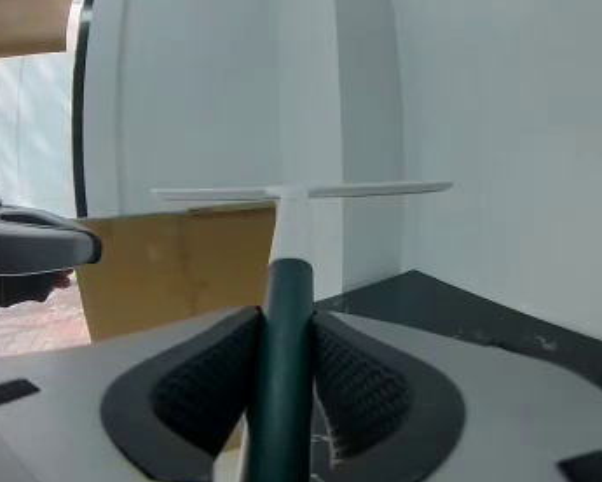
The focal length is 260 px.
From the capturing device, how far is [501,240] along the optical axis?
17.54 inches

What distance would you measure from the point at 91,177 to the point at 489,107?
98.3 centimetres

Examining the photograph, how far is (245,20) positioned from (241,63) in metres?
0.157

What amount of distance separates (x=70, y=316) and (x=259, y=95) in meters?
1.640

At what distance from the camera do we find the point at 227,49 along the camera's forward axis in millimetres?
654

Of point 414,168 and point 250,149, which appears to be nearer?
point 414,168

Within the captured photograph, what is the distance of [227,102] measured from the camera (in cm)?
70.6

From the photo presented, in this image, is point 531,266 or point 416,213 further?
point 416,213

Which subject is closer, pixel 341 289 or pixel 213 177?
pixel 341 289

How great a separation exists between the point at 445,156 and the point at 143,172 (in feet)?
2.589

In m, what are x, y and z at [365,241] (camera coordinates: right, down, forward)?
(0.155, 0.005, 0.631)

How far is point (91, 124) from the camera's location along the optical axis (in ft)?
1.862

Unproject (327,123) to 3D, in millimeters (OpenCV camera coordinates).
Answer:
(62, -270, 565)

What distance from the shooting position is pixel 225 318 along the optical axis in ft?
0.348

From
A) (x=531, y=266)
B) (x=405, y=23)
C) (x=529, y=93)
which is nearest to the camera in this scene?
(x=529, y=93)

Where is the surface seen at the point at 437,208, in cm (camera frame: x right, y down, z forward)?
(31.5, -6.5, 56.9)

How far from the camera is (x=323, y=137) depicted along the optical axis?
0.589 meters

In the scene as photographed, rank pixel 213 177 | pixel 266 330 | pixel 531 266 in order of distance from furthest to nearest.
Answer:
pixel 213 177 > pixel 531 266 > pixel 266 330

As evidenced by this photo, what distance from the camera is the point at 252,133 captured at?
765mm

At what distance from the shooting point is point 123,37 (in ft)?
1.710

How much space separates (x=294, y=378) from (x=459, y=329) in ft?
1.445

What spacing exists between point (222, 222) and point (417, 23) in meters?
0.758

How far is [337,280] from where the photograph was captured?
64.6 centimetres
